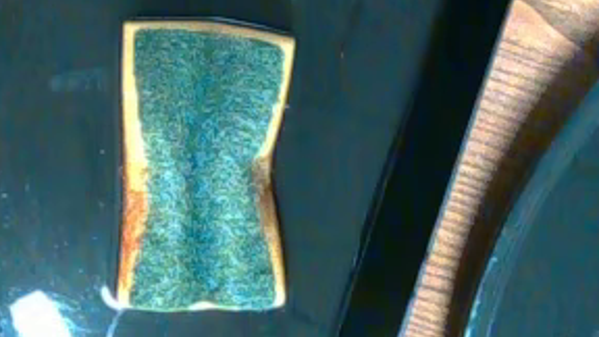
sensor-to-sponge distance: 217 mm.
